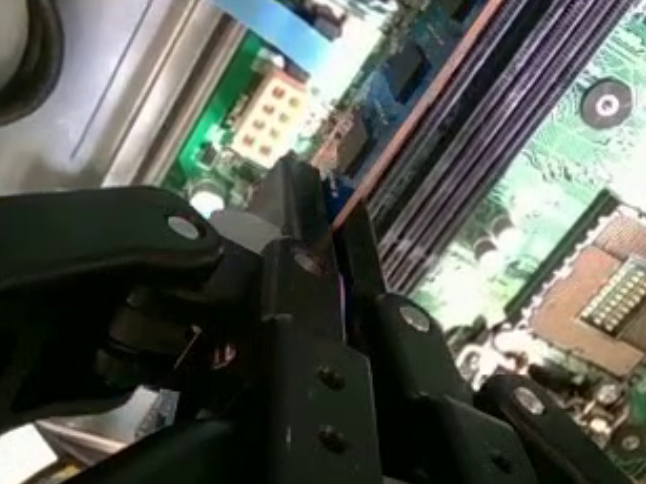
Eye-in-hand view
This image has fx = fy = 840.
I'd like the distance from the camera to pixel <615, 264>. Approximately 8.5 in
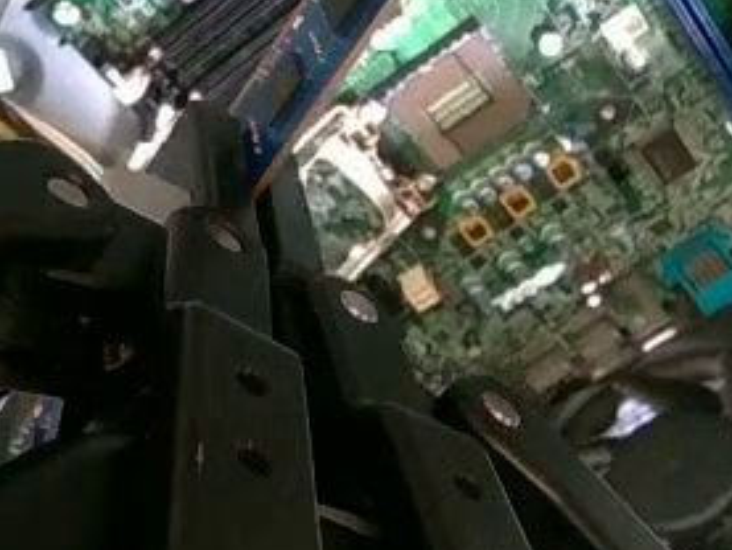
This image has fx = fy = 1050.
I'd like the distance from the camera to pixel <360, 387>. Approximately 4.3 in
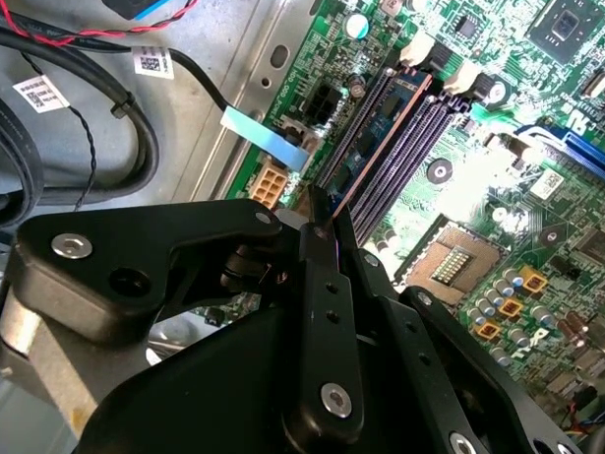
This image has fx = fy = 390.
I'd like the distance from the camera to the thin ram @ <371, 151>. Approximately 5.8 in
